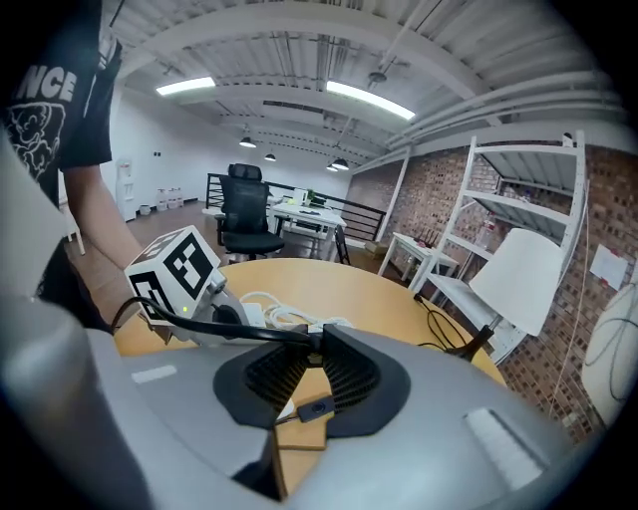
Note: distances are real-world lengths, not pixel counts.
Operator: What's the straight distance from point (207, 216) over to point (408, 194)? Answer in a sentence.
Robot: The straight-line distance between point (207, 216) and point (408, 194) is 4.56m.
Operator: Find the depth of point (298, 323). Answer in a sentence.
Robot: The depth of point (298, 323) is 0.32m.
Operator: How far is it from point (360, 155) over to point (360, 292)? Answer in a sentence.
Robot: The Euclidean distance from point (360, 155) to point (360, 292) measures 5.60m.
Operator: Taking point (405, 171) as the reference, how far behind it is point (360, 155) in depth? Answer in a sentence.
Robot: Depth-wise, point (360, 155) exceeds point (405, 171) by 1.88m.
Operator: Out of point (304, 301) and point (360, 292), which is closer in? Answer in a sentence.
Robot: Of the two, point (304, 301) and point (360, 292), the one nearest the camera is point (304, 301).
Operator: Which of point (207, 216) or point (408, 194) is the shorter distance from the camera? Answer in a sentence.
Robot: Checking point (207, 216) against point (408, 194), the one with less depth is point (408, 194).
